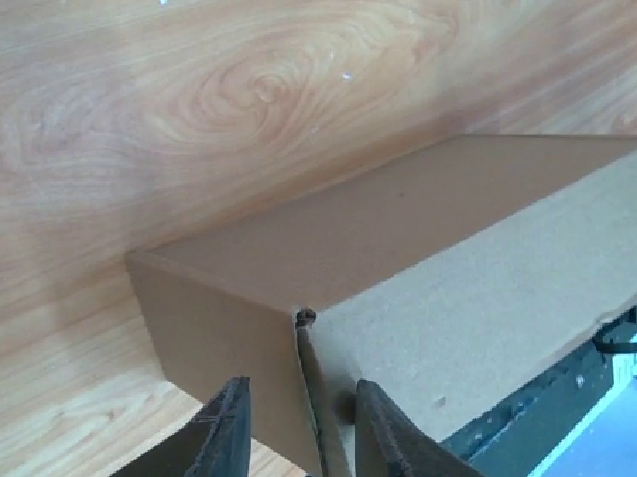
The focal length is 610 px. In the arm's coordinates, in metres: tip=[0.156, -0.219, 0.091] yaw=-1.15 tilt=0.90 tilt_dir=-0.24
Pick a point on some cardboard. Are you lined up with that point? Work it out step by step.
Cardboard: pixel (425, 278)
Spot straight below the gripper: (289, 385)
Error right in the picture ≈ 0.037 m
Error up in the picture ≈ 0.025 m
Picture right, in the arm's axes = (cos(yaw), sin(yaw)) = (cos(-1.15), sin(-1.15)) = (0.408, -0.913)
Picture up, in the arm's axes = (-sin(yaw), cos(yaw)) = (0.913, 0.408)
Move = error right * picture right + error up * picture up = 0.037 * (0.408, -0.913) + 0.025 * (0.913, 0.408) = (0.038, -0.024) m
Target = tip + move = (0.156, -0.219) + (0.038, -0.024) = (0.194, -0.243) m
Length of the move = sqrt(0.038^2 + (-0.024)^2) = 0.045 m
Lined up (within 0.02 m)? 0.045 >= 0.02, so no
